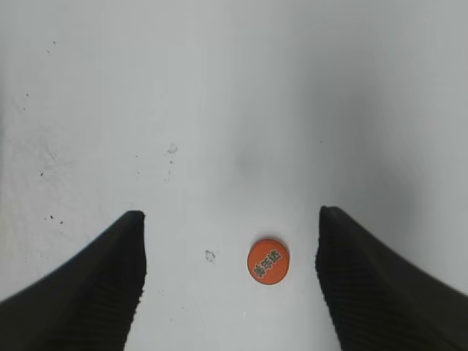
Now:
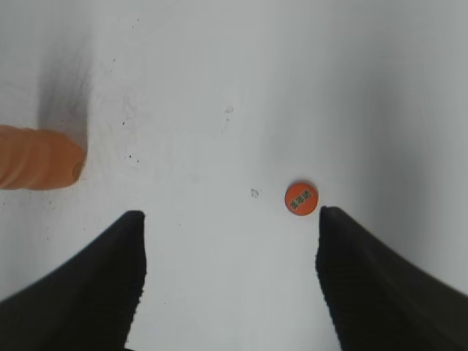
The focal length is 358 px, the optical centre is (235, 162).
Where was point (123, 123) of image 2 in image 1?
[42, 174]
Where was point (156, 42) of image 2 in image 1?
[79, 72]
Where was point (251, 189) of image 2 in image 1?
[206, 251]
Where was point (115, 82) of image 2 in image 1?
[30, 124]
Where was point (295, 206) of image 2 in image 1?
[261, 273]
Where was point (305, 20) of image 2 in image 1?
[258, 37]
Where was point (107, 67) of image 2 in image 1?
[19, 105]
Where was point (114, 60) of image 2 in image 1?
[28, 96]
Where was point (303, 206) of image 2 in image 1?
[271, 272]
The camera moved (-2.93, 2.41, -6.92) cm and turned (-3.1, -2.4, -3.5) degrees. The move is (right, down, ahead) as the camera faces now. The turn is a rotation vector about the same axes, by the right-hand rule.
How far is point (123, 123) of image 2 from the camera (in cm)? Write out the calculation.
In image 1: (42, 174)
Lens distortion: small
With the camera's turn undone = (42, 174) rotated by (3.1, 2.4, 3.5) degrees = (61, 143)
Parallax in x = 61 − 123 = -62 px
Pixels from centre = 61 − 235 = -174 px
Depth = (focal length × move right − pixels from centre × move ahead) / parallax = (358 × (-2.93) − (-174) × (-6.92)) / (-62) = (-1048.94 − 1204.08) / (-62) = -2253.02 / (-62) = 36.3 cm
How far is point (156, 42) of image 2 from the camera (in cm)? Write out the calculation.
In image 1: (79, 72)
Lens distortion: small
With the camera's turn undone = (79, 72) rotated by (3.1, 2.4, 3.5) degrees = (101, 44)
Parallax in x = 101 − 156 = -55 px
Pixels from centre = 101 − 235 = -134 px
Depth = (focal length × move right − pixels from centre × move ahead) / parallax = (358 × (-2.93) − (-134) × (-6.92)) / (-55) = (-1048.94 − 927.28) / (-55) = -1976.22 / (-55) = 35.9 cm
